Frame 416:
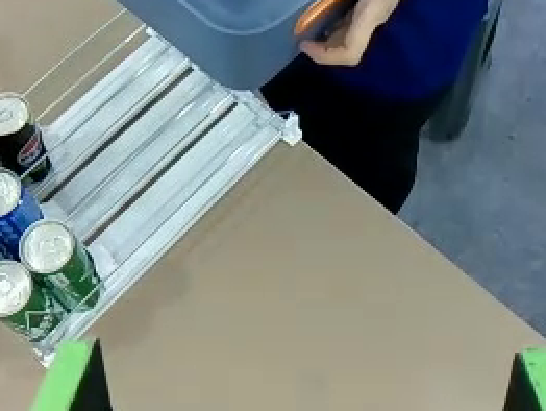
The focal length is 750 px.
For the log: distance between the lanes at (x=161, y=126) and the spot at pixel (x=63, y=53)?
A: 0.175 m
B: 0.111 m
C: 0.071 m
A
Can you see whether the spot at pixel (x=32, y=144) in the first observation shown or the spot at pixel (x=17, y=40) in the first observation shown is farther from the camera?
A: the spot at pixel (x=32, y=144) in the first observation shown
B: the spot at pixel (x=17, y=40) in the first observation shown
B
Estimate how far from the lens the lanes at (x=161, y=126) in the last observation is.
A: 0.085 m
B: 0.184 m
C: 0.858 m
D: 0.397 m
C
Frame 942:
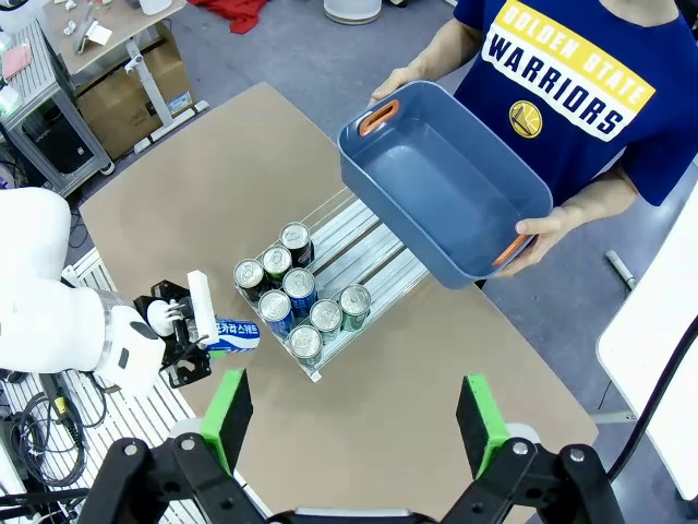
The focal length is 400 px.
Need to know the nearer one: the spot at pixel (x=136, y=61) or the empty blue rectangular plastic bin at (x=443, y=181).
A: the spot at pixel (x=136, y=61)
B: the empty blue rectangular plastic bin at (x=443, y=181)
B
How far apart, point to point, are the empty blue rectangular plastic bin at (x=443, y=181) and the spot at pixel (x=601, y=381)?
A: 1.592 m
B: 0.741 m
A
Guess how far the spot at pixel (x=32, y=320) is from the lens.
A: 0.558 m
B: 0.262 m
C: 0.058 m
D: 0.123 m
B
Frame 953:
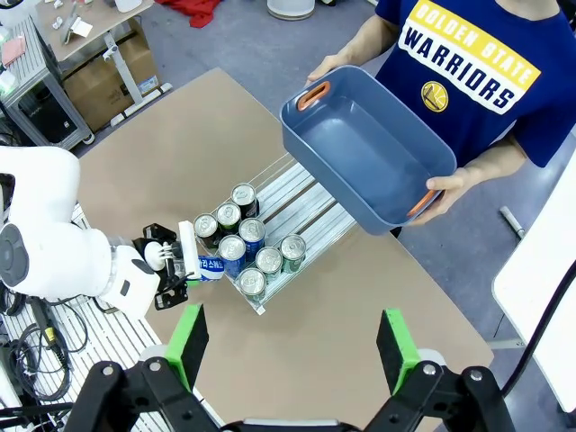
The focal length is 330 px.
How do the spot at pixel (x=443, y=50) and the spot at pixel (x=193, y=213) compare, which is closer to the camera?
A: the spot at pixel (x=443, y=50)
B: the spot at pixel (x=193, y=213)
A
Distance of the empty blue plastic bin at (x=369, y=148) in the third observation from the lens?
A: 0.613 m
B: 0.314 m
A
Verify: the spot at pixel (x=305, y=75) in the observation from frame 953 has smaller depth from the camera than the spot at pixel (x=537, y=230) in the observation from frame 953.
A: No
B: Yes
A
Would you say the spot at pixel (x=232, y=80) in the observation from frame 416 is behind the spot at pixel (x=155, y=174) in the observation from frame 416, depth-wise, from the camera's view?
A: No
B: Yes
A
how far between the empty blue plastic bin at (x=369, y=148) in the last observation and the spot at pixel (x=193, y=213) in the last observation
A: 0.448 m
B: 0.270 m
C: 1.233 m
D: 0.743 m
A
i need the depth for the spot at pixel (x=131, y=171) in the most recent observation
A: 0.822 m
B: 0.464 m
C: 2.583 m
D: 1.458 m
A
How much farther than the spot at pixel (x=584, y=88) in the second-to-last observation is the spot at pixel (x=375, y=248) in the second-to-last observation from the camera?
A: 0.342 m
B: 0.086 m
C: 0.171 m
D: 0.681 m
A
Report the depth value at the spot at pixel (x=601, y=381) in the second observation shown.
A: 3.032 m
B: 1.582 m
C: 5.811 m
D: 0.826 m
B
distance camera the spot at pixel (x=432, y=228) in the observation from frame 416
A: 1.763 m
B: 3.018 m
A
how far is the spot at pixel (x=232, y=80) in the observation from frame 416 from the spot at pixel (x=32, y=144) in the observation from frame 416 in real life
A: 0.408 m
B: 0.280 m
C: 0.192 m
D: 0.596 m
B
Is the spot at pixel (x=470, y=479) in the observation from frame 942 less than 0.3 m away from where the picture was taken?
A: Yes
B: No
B
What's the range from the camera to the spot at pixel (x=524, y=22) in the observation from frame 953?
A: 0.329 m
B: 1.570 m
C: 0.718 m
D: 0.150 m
A
